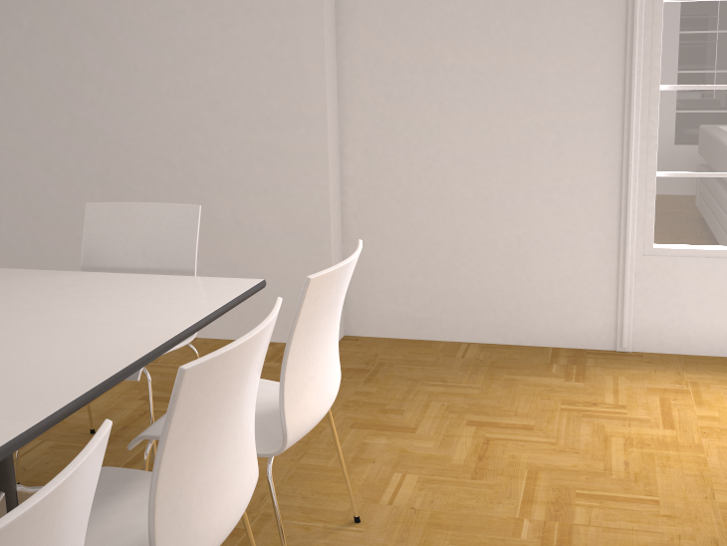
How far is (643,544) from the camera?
8.71 feet

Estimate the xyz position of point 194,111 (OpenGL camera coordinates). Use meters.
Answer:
(-0.86, 0.83, -4.52)

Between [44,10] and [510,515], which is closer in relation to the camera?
[510,515]

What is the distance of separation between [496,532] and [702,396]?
1.50 meters

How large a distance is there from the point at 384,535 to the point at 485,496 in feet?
1.35

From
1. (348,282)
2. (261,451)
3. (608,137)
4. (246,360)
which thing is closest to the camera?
(246,360)

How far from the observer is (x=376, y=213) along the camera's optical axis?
4.58 meters

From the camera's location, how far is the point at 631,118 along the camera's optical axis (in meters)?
4.09

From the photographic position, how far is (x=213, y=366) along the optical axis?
161 cm

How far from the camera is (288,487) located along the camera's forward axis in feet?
10.1

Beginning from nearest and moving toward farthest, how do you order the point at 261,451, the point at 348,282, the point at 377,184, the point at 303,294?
the point at 303,294, the point at 261,451, the point at 348,282, the point at 377,184

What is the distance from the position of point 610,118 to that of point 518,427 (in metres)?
1.60

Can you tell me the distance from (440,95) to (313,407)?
2.38m

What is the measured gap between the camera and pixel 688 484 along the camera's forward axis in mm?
3012

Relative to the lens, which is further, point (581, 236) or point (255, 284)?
point (581, 236)

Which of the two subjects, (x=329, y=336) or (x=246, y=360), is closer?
(x=246, y=360)

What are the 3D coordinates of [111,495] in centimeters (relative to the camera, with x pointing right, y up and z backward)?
(-57, -51, -205)

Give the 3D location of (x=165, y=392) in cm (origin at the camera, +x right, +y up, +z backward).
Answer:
(-89, -53, -403)

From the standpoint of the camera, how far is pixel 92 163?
4743 mm

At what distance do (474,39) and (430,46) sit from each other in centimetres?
22

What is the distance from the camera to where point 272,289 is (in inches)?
182

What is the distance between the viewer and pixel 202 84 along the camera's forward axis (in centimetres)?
447

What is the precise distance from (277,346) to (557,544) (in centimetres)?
226
